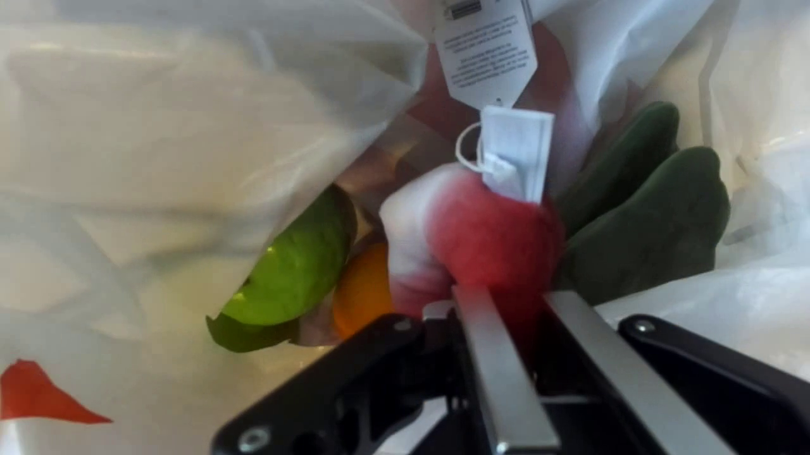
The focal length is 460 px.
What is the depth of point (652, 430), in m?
0.075
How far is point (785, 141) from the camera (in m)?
0.197
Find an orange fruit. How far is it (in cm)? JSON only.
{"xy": [364, 291], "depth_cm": 22.0}
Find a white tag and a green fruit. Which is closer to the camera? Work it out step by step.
White tag: pixel (519, 148), depth ~ 12.7 cm
Green fruit: pixel (297, 272), depth ~ 20.7 cm
Compare the depths: 12.7 < 20.7
Answer: white tag
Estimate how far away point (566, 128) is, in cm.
19.8
